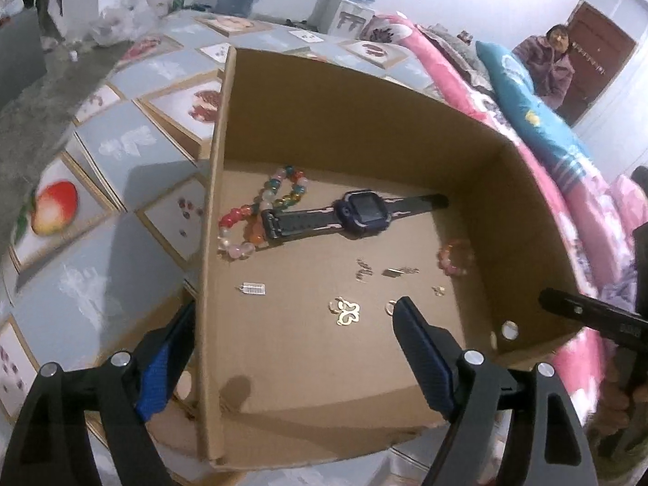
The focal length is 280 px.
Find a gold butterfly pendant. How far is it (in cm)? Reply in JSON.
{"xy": [345, 311], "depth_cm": 20.5}
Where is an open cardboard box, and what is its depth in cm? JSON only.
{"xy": [343, 121], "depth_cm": 22.1}
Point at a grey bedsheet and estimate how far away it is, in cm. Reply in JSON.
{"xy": [115, 259], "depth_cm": 17.4}
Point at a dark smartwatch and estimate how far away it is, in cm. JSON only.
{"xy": [364, 213], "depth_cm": 23.9}
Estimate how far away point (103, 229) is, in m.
0.180
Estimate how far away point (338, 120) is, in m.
0.219
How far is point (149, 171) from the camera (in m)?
0.216
